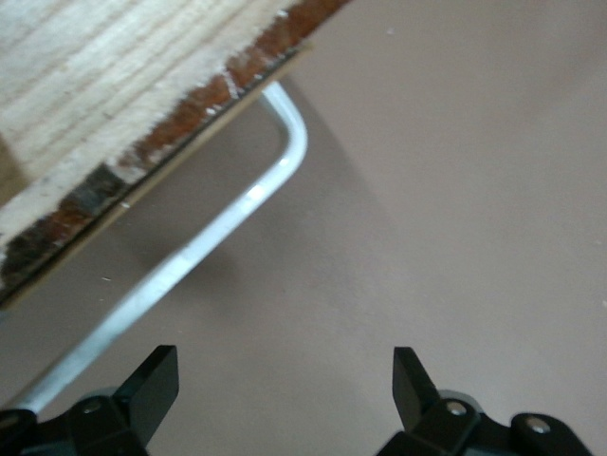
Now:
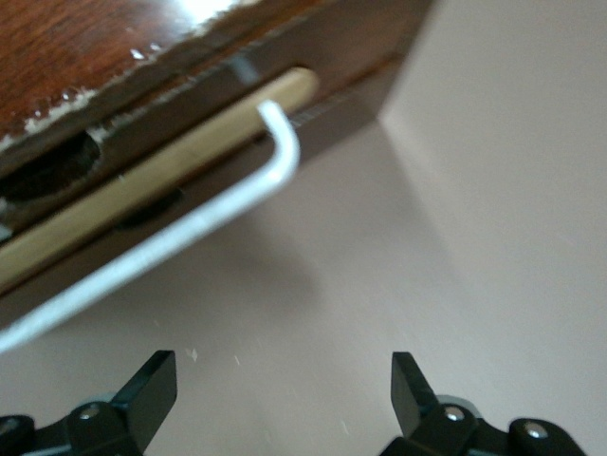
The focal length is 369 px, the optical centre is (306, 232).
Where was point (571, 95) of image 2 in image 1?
out of view
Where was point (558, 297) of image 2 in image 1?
[388, 93]
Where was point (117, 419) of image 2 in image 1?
on the gripper
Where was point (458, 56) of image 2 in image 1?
out of view
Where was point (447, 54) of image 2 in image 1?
out of view
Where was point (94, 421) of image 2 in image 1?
on the gripper
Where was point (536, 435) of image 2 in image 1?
on the gripper
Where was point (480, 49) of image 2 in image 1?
out of view
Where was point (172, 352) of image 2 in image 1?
on the gripper
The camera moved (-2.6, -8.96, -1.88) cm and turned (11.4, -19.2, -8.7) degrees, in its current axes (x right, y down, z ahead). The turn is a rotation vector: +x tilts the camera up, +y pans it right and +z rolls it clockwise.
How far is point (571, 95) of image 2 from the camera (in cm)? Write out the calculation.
In image 1: out of view, so can't triangulate
Estimated depth ≈ 30.8 cm
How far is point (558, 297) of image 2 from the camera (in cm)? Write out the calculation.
In image 1: (388, 93)
Lens distortion: small
Corrected for the turn = (388, 93) rotated by (-11.4, 19.2, 8.7) degrees = (543, 183)
Parallax in y = 183 - 297 = -114 px
Pixels from centre = 183 - 232 = -49 px
Depth = (focal length × move down - pixels from centre × move ahead) / parallax = (369 × (-8.96) - (-49) × (-1.88)) / (-114) = (-3306.24 - 92.12) / (-114) = -3398.36 / (-114) = 29.8 cm
